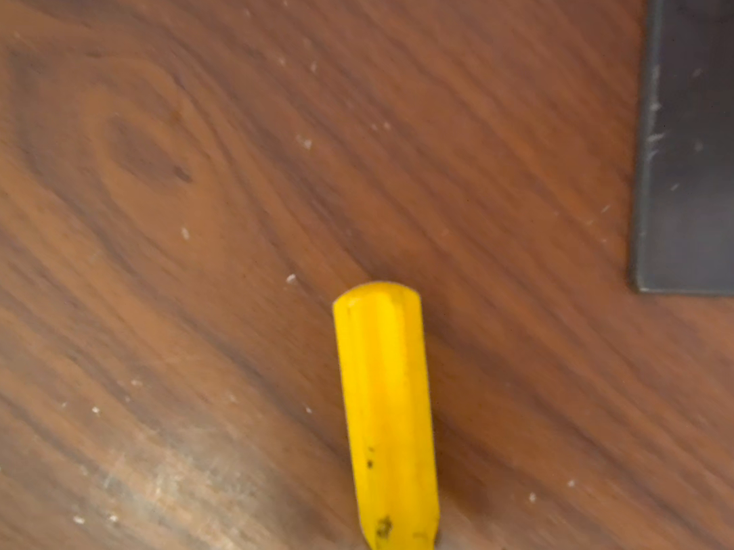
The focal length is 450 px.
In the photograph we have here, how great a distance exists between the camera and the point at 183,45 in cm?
10.9

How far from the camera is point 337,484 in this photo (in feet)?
0.344

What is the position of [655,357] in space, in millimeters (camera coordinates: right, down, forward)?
(71, 19, 104)

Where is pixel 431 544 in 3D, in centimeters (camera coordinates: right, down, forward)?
(1.4, 5.4, 9.2)

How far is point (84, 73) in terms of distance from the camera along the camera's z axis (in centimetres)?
10.9

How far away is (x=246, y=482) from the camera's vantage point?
0.346ft

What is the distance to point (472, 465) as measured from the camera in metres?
0.104

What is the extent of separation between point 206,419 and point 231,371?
1.2 cm

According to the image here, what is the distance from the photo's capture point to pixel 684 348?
0.104m

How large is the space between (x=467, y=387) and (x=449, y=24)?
0.252ft

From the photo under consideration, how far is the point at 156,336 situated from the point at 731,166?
0.446ft

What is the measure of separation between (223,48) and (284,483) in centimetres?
9.2

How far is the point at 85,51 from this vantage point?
109 mm

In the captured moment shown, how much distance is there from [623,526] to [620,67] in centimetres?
10.3

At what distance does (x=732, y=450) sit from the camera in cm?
10.3

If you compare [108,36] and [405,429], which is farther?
[108,36]

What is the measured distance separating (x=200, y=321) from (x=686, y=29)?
0.408 feet

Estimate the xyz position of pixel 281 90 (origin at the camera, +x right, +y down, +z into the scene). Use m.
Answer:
(-0.018, -0.037, 0.108)

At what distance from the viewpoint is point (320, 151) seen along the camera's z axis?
0.107 m
